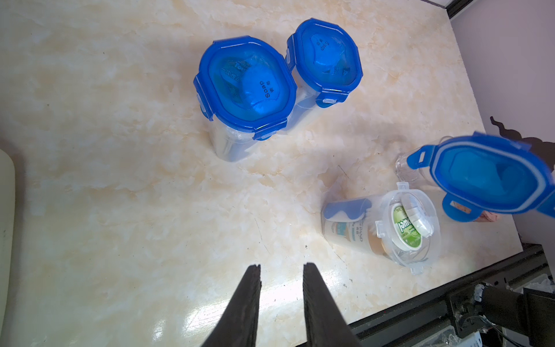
Planning a pinch grasp: is the blue lid @ [243, 82] narrower than the 5 cm finger gap?
Answer:
no
